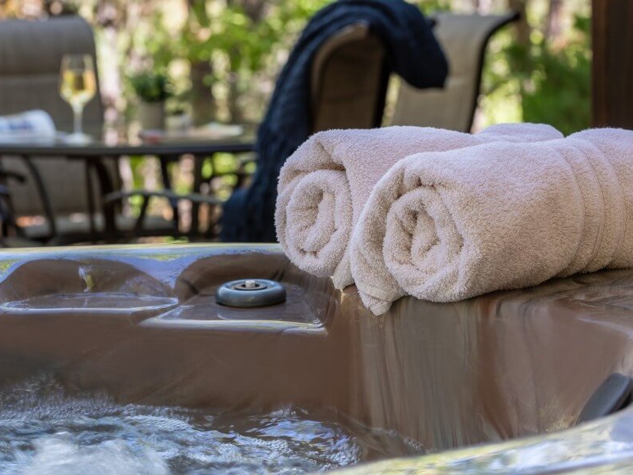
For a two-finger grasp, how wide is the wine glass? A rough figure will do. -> 0.1 metres.
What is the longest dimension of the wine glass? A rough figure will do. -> 0.2 metres.
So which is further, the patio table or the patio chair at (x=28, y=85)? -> The patio chair.
